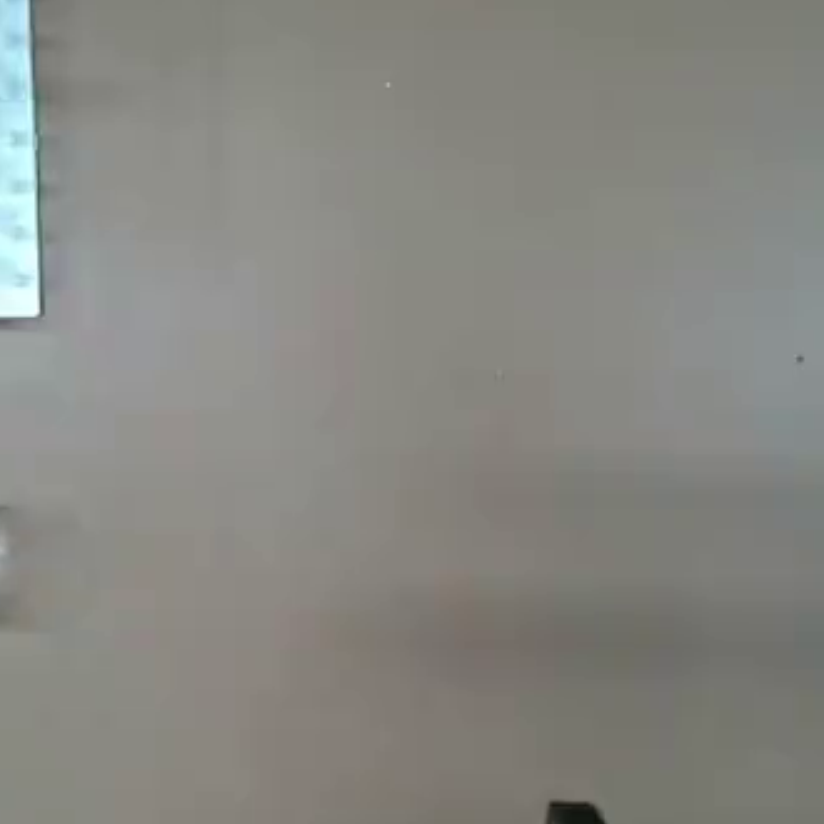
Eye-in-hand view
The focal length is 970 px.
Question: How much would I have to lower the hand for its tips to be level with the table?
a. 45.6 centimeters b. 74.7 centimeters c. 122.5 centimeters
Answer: a

